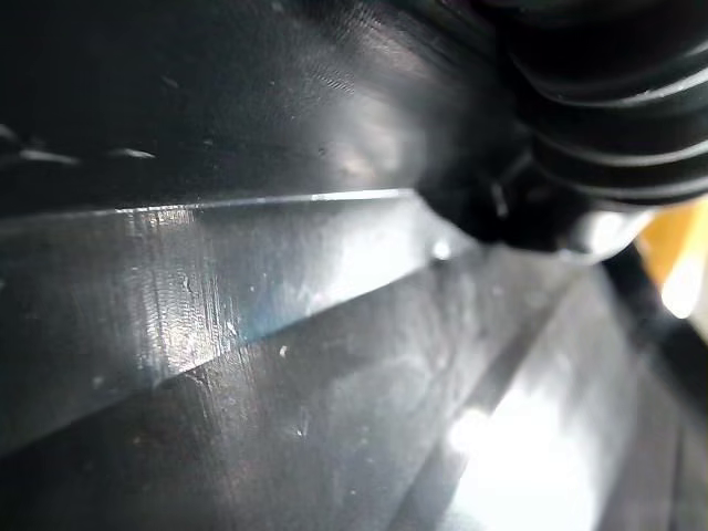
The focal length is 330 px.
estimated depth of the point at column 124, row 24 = 8.7 centimeters
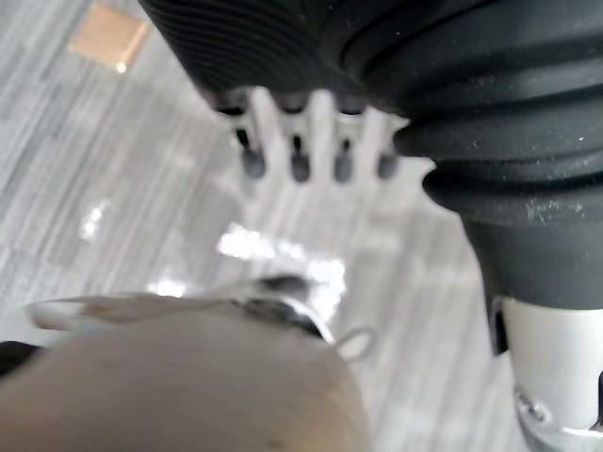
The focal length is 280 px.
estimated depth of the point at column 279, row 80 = 8.6 centimeters
